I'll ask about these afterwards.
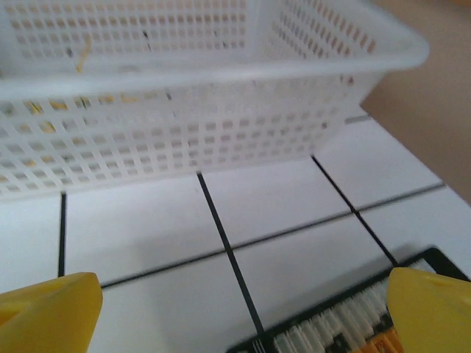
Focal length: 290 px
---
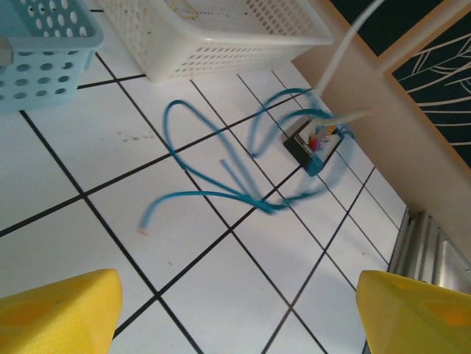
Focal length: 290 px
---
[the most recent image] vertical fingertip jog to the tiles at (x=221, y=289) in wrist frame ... down: 13.4 cm
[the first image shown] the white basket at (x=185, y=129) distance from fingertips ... 10.9 cm
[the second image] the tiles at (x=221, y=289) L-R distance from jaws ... left: 1.4 cm
